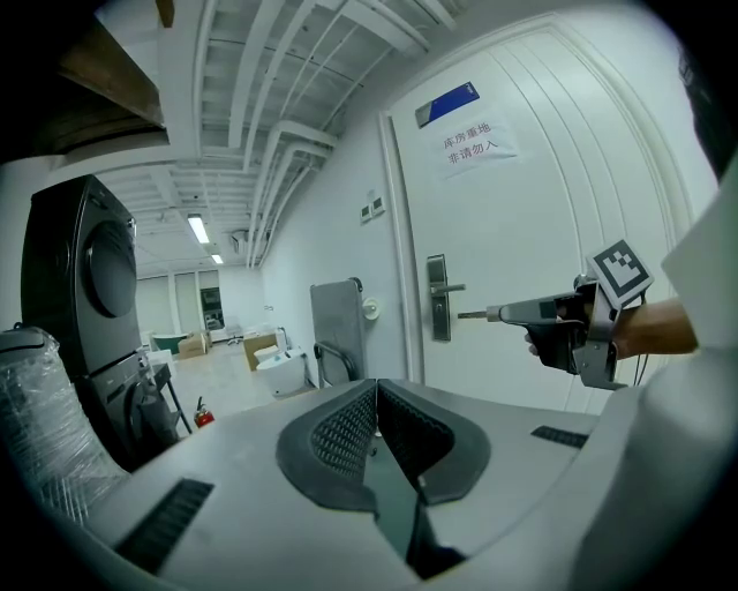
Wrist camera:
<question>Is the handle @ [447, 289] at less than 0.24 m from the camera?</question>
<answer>nope</answer>
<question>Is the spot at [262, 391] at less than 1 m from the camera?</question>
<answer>nope</answer>
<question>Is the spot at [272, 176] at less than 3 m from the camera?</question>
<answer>yep</answer>
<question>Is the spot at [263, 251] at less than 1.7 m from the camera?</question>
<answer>nope</answer>
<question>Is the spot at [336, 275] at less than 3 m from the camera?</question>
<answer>yep</answer>
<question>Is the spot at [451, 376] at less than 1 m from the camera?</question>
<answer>yep</answer>
